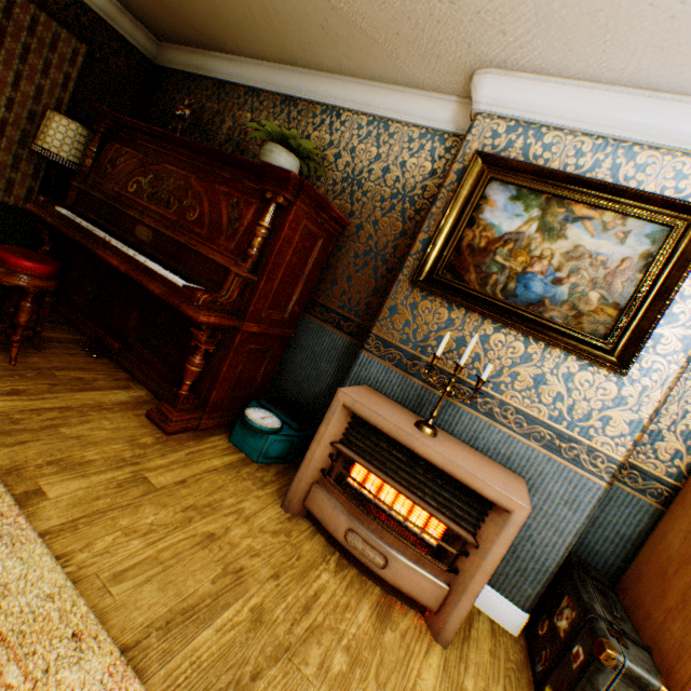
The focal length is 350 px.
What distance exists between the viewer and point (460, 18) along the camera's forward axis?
2055 millimetres

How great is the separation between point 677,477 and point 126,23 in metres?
6.65

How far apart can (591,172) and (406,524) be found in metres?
2.46

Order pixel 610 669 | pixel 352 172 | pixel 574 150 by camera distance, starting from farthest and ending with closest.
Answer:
1. pixel 352 172
2. pixel 574 150
3. pixel 610 669

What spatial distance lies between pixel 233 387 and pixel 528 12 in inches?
120

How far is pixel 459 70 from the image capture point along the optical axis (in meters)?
2.45

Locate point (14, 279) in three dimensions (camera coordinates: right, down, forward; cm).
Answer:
(-219, -44, 228)

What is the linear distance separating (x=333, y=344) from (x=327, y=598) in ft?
6.26

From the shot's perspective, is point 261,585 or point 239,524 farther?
point 239,524

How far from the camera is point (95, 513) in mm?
1653

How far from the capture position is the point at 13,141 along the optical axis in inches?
143

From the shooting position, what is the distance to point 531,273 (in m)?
2.22

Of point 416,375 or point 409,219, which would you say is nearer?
point 416,375

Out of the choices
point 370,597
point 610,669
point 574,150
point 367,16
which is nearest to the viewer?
point 610,669

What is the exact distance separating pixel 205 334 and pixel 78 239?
1.54 meters

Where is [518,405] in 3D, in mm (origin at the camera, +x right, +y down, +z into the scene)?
(1119, 387, 2230)

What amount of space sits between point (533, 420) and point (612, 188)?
1.46m

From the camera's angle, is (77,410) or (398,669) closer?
(398,669)

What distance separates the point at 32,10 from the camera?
3314 millimetres

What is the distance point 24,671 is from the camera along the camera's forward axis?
1031 millimetres

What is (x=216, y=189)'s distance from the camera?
2773 mm

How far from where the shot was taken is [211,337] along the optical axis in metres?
2.50

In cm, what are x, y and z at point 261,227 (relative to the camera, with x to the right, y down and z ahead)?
(-60, -84, 246)
